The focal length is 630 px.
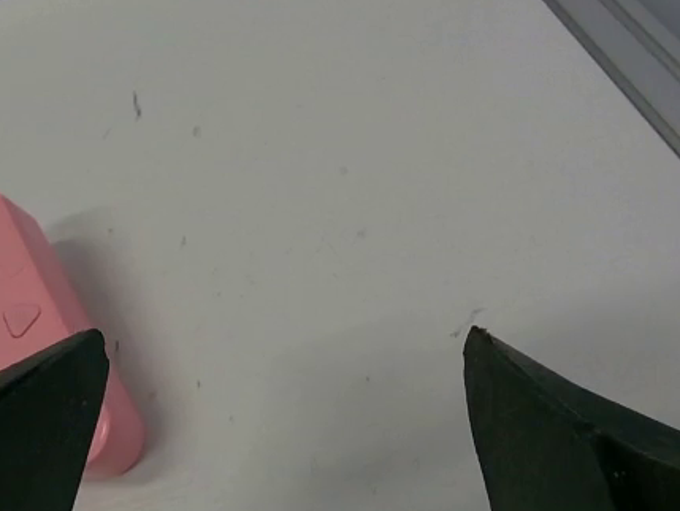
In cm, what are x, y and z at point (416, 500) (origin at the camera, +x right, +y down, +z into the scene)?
(2.7, 8.7, 21.9)

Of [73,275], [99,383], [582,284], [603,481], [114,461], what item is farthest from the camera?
[73,275]

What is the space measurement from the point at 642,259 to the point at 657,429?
0.637 feet

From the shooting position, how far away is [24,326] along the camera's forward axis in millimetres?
231

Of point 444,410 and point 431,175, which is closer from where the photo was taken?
point 444,410

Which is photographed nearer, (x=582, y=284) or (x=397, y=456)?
(x=397, y=456)

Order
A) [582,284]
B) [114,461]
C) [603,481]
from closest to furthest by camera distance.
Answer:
[603,481], [114,461], [582,284]

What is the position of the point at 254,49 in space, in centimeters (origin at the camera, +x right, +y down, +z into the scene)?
(-5.2, -12.2, 37.3)

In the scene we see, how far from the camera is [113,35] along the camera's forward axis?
15.64 inches

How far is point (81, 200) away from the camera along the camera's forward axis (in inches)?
12.54

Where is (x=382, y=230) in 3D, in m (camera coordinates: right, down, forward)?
(0.019, -0.011, 0.288)

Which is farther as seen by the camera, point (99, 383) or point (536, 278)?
point (536, 278)

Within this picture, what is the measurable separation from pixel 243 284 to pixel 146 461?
8.5 cm

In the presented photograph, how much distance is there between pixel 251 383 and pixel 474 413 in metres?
0.130

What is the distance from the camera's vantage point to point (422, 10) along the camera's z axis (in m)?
0.376

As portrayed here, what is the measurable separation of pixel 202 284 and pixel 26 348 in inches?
3.16

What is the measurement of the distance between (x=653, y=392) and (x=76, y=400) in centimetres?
20.1

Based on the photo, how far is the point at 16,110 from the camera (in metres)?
0.367

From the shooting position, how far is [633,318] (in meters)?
0.251

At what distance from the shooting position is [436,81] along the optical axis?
34.0 cm

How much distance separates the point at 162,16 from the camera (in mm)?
402

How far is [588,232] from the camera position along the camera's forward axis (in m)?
0.276

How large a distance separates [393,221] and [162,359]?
0.395 ft
